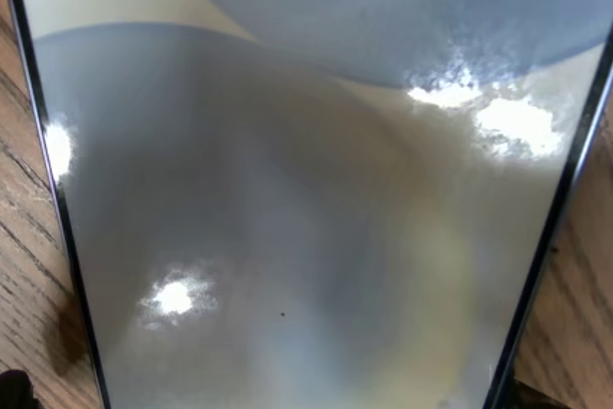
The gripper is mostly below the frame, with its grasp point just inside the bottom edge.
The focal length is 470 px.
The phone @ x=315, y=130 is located 5.7 cm from the end effector's fingertips.
